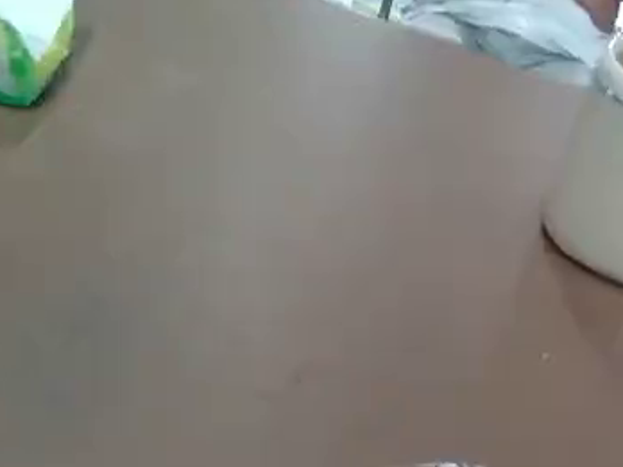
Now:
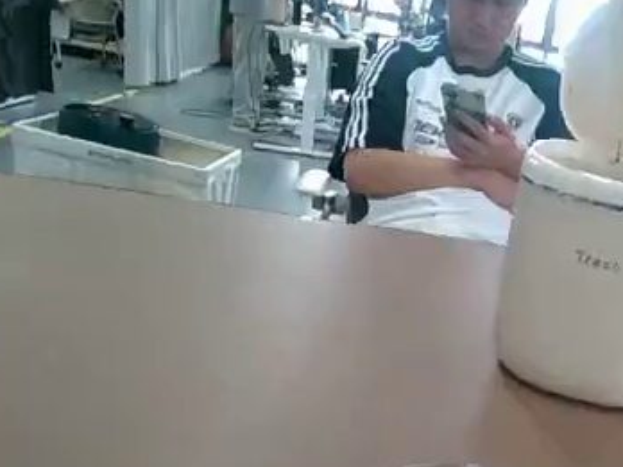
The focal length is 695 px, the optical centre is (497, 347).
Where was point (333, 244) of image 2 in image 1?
[410, 61]
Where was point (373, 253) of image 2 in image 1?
[445, 77]
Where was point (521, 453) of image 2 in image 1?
[544, 319]
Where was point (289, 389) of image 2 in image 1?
[365, 229]
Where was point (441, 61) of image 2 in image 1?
out of view
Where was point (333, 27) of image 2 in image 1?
out of view
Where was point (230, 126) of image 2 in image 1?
out of view
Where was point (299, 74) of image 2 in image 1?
out of view
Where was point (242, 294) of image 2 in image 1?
[327, 116]
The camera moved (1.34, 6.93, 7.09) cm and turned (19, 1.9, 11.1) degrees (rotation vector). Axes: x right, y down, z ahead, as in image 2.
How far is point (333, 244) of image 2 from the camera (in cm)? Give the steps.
Match in image 1: (410, 61)
Lens distortion: small
Without the rotation = (410, 61) rotated by (-19, -1.9, -11.1) degrees = (365, 326)
Parallax in y = 326 - 244 = 82 px
Pixels from centre = 326 - 347 = -21 px
Depth = (focal length * move down - pixels from centre * move ahead) / parallax = (695 * 6.93 - (-21) * 7.09) / 82 = (4816.35 - (-148.89)) / 82 = 4965.24 / 82 = 60.6 cm
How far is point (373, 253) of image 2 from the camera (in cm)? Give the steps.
Match in image 1: (445, 77)
Lens distortion: small
Without the rotation = (445, 77) rotated by (-19, -1.9, -11.1) degrees = (399, 334)
Parallax in y = 334 - 253 = 81 px
Pixels from centre = 334 - 347 = -13 px
Depth = (focal length * move down - pixels from centre * move ahead) / parallax = (695 * 6.93 - (-13) * 7.09) / 81 = (4816.35 - (-92.17)) / 81 = 4908.52 / 81 = 60.6 cm
